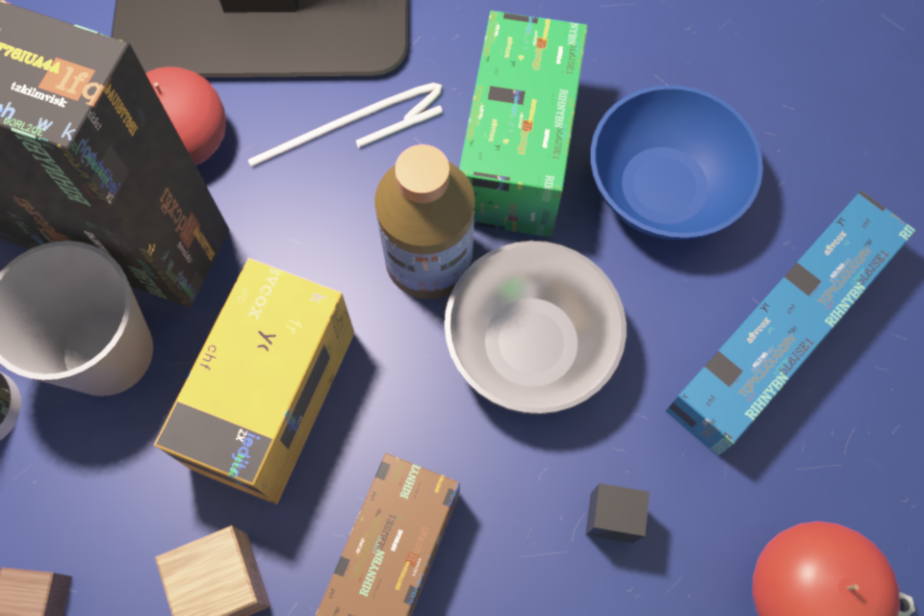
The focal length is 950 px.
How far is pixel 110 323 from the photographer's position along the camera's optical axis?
62.8cm

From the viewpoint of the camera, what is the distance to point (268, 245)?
25.68 inches

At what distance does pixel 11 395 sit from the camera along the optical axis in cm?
60.1

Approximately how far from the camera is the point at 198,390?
0.540m

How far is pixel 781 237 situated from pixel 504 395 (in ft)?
0.745

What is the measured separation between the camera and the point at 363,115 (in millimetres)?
684

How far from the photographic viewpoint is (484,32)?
2.339 ft

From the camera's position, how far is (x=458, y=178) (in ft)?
1.829

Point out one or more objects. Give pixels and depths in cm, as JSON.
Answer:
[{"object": "block", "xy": [617, 513], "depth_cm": 55.2}]

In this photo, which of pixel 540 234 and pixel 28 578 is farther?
pixel 540 234

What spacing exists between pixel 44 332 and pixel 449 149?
297 millimetres

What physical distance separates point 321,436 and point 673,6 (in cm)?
41.7

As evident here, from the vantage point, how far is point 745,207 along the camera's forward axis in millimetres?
617

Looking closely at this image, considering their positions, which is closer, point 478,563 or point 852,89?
point 478,563

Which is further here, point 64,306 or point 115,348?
point 64,306

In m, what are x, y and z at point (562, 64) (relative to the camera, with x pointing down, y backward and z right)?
(-0.160, -0.619, 0.066)

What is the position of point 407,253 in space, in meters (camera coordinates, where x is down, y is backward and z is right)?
(-0.033, -0.571, -0.033)

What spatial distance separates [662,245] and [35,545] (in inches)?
17.70
